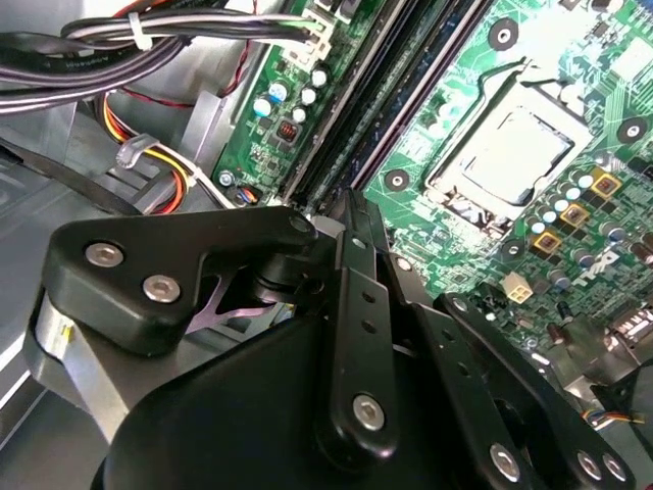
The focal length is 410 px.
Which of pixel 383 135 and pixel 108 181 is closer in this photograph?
pixel 383 135

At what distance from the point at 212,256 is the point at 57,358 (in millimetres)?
35

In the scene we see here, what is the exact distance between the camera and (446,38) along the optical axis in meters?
0.158

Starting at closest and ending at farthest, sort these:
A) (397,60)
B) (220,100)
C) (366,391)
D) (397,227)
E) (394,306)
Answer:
1. (366,391)
2. (394,306)
3. (397,60)
4. (220,100)
5. (397,227)

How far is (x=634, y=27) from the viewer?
159 mm

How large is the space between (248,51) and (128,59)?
6.5cm

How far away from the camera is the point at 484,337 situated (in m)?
0.108

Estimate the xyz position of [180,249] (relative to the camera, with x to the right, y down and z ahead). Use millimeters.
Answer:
(-30, 1, 83)

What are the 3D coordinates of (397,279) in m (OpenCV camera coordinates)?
(0.021, 0.011, 0.117)

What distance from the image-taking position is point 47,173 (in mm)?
137

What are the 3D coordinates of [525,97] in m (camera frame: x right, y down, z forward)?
(0.086, -0.062, 0.171)

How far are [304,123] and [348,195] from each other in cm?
4.5

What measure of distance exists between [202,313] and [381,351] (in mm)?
44

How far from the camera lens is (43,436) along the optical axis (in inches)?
6.85

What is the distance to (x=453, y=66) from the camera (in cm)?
17.1

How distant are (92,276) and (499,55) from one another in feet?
0.564

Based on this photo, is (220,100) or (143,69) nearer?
(143,69)

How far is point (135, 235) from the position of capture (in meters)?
0.081

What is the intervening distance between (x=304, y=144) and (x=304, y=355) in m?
0.127

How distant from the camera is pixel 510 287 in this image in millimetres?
218

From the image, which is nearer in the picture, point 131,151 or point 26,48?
point 26,48

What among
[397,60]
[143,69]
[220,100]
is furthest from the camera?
[220,100]

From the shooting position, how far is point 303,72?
0.562 ft
